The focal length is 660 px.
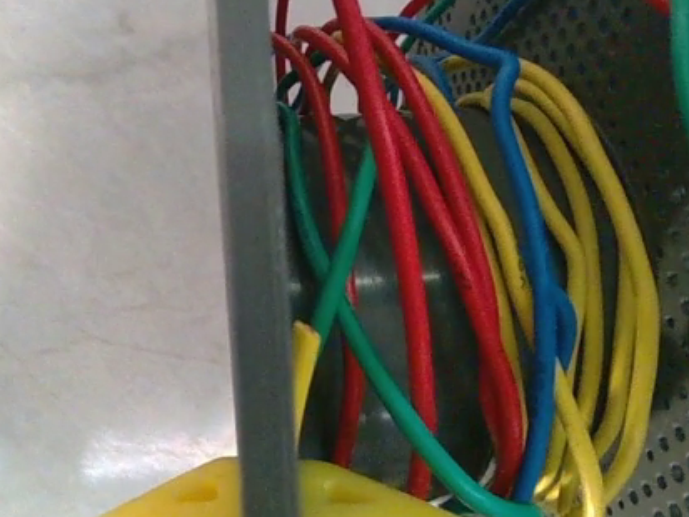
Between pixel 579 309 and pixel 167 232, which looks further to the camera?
pixel 167 232

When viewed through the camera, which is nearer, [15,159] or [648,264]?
[648,264]

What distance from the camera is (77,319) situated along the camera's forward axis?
0.289m

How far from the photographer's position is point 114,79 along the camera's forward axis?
0.899 feet

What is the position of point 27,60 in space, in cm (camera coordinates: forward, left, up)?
(26.2, 13.4, 8.4)

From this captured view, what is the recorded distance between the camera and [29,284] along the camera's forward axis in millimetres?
280

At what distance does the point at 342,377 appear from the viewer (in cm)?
10.7

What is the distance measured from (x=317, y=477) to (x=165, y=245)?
0.227 m

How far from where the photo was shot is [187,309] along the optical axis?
30.4cm

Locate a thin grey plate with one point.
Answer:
[242, 184]

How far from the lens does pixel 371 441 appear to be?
11.1 cm

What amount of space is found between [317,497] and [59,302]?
0.241 metres

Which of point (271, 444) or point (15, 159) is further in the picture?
point (15, 159)

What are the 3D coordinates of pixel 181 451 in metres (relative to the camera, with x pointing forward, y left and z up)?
(0.317, 0.081, -0.095)

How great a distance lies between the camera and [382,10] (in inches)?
11.97

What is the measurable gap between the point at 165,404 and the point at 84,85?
153 millimetres

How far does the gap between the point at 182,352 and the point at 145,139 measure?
0.334 ft

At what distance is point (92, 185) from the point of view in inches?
11.02

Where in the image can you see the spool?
(588, 67)
